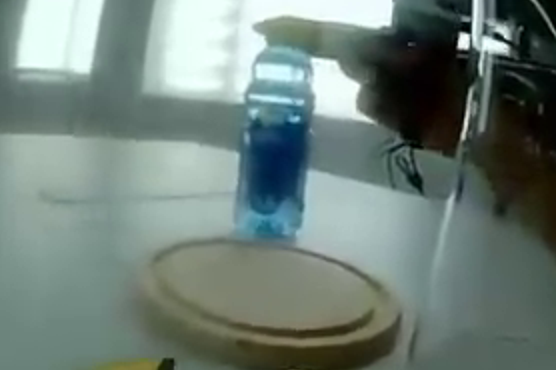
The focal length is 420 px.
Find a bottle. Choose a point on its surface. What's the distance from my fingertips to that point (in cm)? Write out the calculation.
Where the fingertips would meet: at (234, 348), depth ~ 12.4 cm
Bottle: at (275, 137), depth ~ 41.9 cm
Forward = object depth - fingertip depth = 41.9 - 12.4 = 29.5 cm
Right of the fingertips ~ 3.5 cm
Down from the fingertips ~ -9.8 cm
Straight-line distance = sqrt(forward**2 + right**2 + down**2) = sqrt(29.5**2 + 3.5**2 + (-9.8)**2) = 31.3 cm
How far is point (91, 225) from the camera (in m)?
0.391
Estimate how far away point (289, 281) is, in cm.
28.2
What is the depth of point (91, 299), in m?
0.239
